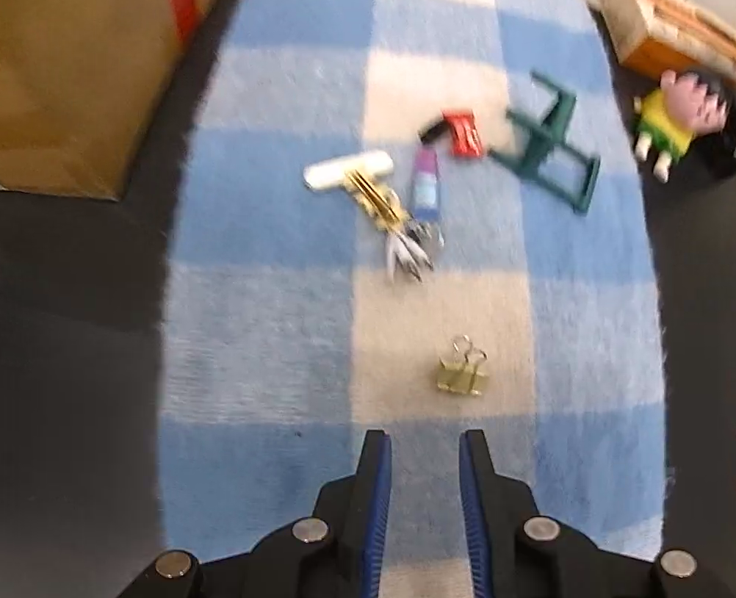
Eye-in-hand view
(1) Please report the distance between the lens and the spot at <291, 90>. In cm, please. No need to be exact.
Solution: around 33 cm
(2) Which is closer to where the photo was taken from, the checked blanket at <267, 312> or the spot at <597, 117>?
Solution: the checked blanket at <267, 312>
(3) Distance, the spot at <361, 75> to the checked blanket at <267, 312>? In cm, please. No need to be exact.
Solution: around 21 cm
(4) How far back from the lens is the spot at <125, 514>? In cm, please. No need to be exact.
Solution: around 24 cm
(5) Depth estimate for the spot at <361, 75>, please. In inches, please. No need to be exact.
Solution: around 13 in
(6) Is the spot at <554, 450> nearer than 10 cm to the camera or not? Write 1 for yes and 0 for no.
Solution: 0
